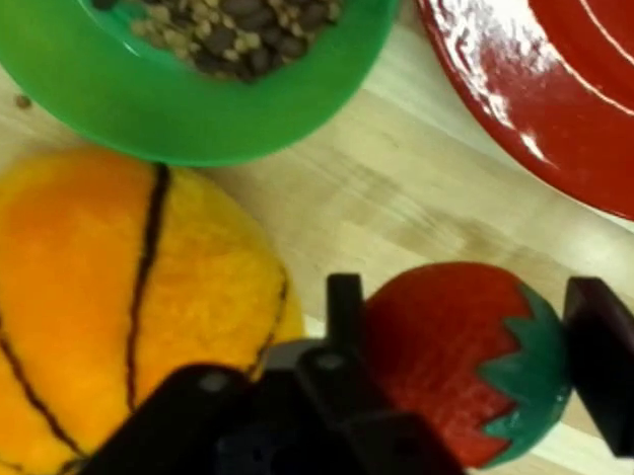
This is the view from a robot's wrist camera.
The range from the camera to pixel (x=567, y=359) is 15.0 cm.
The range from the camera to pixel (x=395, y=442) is 9.5 cm.
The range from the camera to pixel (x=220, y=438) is 10.7 cm.
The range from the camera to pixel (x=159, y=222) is 22.5 cm.
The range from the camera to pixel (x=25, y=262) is 21.6 cm.
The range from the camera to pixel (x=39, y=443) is 22.1 cm.
